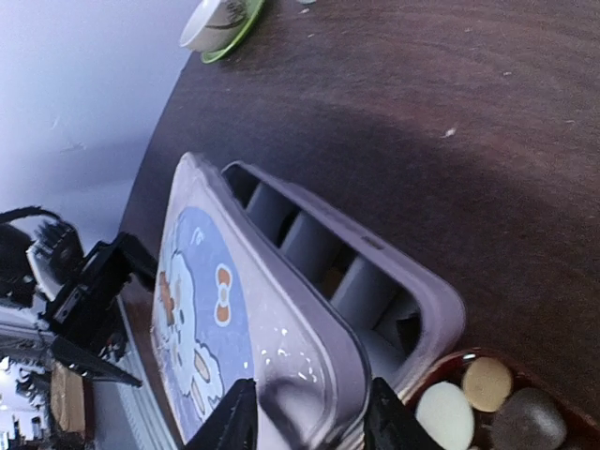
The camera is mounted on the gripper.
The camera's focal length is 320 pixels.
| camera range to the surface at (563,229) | 12 cm. |
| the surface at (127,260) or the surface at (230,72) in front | The surface at (127,260). |
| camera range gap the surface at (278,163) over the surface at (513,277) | 14 cm. |
